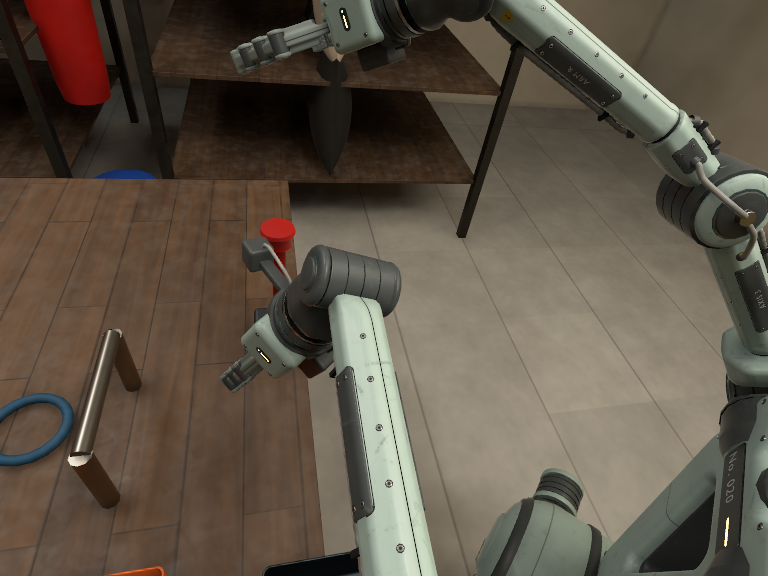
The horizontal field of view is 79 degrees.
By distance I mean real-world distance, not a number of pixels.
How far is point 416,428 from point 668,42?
12.513ft

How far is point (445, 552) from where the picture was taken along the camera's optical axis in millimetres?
1426

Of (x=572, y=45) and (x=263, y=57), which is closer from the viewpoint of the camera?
(x=572, y=45)

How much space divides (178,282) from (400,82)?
1377 mm

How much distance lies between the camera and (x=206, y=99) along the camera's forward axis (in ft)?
8.54

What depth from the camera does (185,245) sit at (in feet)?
3.63

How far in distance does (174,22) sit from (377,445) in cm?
245.3

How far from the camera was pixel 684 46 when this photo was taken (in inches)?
140.07

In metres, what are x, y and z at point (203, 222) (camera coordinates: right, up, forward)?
(-0.454, 0.165, 1.175)

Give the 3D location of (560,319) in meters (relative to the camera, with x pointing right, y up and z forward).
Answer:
(0.843, -0.150, 2.228)

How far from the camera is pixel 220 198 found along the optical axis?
1.25 meters

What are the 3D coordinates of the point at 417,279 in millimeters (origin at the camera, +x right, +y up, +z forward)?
(165, 42, 2295)

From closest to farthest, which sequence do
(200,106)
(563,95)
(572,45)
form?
(572,45) < (200,106) < (563,95)

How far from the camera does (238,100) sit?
8.690 feet

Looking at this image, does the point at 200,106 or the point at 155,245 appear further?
the point at 200,106

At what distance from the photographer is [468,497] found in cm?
155.7

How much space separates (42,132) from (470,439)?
198.1 cm

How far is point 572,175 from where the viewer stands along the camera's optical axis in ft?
10.80

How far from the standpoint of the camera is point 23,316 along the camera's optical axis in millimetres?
902

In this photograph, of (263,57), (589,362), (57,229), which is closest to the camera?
(263,57)

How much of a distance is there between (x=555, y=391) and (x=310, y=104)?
5.229 feet

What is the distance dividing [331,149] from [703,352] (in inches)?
77.59

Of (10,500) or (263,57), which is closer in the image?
(263,57)
